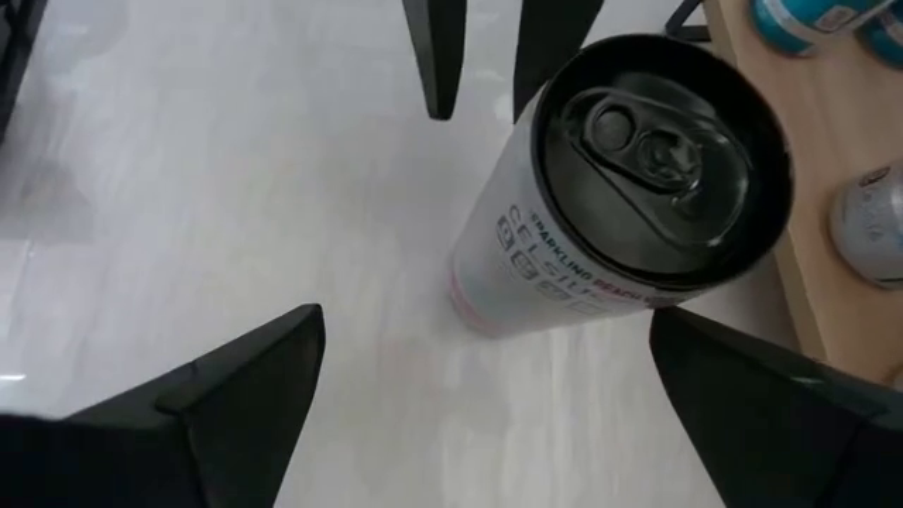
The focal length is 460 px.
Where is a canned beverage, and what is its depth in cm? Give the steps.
Pixel: (631, 210)
Endpoints: (586, 48), (636, 311)
Size in pixels = √((636 − 586)² + (311 − 48)²) = 268 px
Actual size ≈ 5.8 cm
Distance = focal length × actual size / size in pixels = 460 × 5.8 / 268 = 10.0 cm
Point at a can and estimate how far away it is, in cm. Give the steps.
Pixel: (867, 210)
Endpoints: (866, 174), (866, 280)
Size in pixels = 280 − 174 = 106 px
Actual size ≈ 4.9 cm
Distance = focal length × actual size / size in pixels = 460 × 4.9 / 106 = 21.3 cm
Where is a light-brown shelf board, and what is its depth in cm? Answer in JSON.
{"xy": [833, 92], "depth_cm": 23.8}
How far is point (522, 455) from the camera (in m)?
0.221
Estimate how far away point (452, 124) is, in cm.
26.1
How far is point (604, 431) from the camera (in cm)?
22.8
